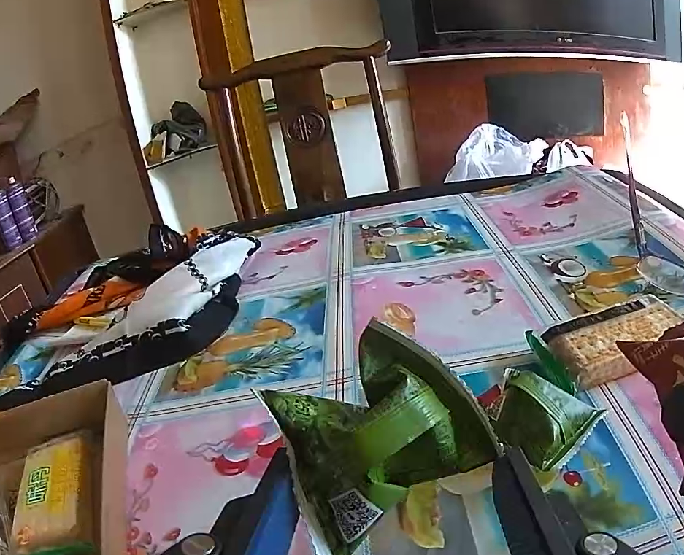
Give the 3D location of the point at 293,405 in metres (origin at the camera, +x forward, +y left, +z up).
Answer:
(0.111, 0.013, -0.032)

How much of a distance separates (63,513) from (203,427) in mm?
105

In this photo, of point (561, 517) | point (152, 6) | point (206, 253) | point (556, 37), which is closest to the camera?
point (561, 517)

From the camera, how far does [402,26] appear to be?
4.095 feet

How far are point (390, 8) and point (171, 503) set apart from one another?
1.41 m

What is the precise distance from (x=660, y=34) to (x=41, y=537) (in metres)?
2.09

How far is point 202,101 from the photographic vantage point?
4.543 ft

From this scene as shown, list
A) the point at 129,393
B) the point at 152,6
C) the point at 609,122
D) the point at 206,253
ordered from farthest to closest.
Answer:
1. the point at 609,122
2. the point at 152,6
3. the point at 206,253
4. the point at 129,393

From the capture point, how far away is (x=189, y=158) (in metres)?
1.42

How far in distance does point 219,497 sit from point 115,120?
62.65 inches

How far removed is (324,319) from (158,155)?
121.0cm

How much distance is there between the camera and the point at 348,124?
151.2 centimetres

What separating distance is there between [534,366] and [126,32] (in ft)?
5.03

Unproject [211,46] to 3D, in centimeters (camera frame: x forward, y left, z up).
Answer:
(126.6, 43.3, 74.8)

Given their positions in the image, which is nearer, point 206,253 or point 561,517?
point 561,517

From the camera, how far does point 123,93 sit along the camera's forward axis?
1.20 meters

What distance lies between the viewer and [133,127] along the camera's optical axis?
1249 mm

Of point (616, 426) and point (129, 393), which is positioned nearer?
point (616, 426)

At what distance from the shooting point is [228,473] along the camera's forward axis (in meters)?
0.22

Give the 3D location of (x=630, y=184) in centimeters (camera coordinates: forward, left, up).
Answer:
(27.3, -20.5, 7.5)

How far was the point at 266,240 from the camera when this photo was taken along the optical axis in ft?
1.74

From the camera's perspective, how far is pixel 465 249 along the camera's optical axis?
403 millimetres

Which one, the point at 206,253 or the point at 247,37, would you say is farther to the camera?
the point at 247,37
